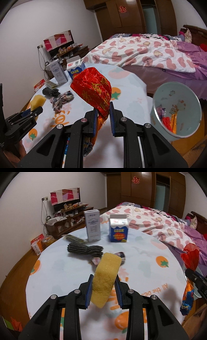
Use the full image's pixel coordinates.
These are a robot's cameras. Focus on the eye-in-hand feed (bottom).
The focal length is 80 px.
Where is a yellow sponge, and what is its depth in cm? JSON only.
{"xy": [106, 279], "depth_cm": 9.7}
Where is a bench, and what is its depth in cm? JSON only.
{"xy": [58, 265], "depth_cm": 23.7}
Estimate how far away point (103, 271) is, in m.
0.100
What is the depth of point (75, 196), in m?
1.640
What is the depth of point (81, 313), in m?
0.139
